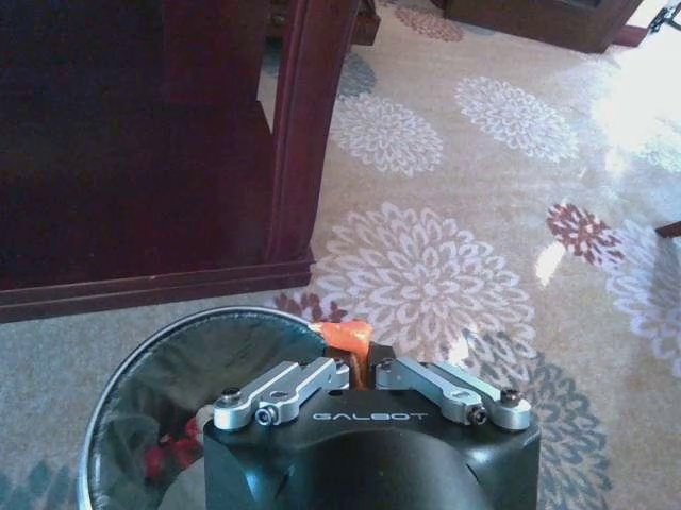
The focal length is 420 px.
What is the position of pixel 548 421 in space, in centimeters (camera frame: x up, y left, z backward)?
(-27.4, -35.6, -69.0)

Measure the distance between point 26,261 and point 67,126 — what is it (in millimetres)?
275

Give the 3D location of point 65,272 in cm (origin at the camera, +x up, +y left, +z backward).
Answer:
(-2.1, 38.9, -59.5)

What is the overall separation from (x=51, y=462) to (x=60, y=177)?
1.392 feet

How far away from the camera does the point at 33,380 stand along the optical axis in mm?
573

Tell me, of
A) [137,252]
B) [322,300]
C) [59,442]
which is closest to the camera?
[59,442]

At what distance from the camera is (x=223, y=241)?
0.679 metres

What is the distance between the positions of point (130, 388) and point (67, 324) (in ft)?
1.251

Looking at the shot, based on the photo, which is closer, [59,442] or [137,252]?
[59,442]

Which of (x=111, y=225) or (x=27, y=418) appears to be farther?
(x=111, y=225)

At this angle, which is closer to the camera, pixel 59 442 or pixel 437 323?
pixel 59 442

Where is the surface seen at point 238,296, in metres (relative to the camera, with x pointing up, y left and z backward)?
(-0.067, 0.165, -0.712)

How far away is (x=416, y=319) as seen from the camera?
76.3 centimetres

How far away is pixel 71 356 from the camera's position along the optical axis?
603mm

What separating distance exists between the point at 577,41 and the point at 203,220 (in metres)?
1.955

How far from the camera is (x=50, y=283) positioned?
0.584m

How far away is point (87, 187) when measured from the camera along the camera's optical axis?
26.33 inches

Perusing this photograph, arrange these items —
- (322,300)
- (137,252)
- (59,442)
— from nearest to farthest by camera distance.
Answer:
(59,442) < (137,252) < (322,300)

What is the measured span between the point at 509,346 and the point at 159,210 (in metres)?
0.664

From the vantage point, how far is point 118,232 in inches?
25.28

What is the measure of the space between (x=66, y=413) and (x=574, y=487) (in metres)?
0.744

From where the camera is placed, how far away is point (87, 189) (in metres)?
0.667

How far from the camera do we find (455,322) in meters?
0.776
